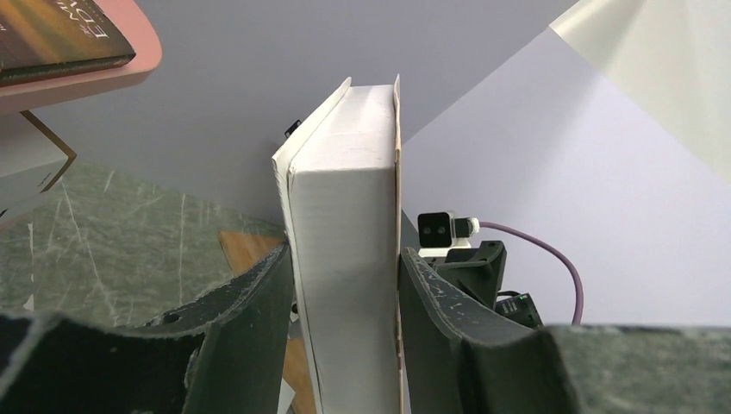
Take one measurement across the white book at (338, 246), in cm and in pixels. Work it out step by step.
Actual size ≈ 3.9 cm
Edges: (290, 246), (397, 246)
Size in the image = 397 - 290 = 107 px
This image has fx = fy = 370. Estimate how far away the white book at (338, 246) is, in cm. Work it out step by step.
Depth = focal length * actual size / size in the image = 370 * 3.9 / 107 = 13.5 cm
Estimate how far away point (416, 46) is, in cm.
77.4
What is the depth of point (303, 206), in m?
0.131
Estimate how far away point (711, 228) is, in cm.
67.2
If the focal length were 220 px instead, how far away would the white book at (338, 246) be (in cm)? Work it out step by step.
Depth = focal length * actual size / size in the image = 220 * 3.9 / 107 = 8.0 cm
